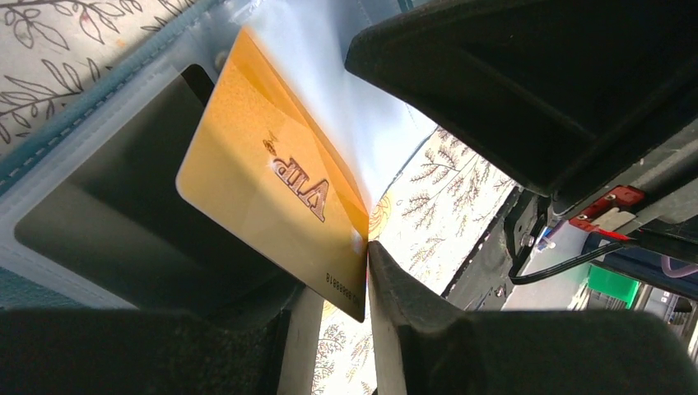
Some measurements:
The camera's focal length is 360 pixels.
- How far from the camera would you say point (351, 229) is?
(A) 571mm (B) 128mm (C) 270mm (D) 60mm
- B
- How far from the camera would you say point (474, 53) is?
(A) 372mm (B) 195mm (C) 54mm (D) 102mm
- D
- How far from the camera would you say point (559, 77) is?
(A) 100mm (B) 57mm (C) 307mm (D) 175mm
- A
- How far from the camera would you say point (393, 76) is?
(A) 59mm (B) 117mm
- B
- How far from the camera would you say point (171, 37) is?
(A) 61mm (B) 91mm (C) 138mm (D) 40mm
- B
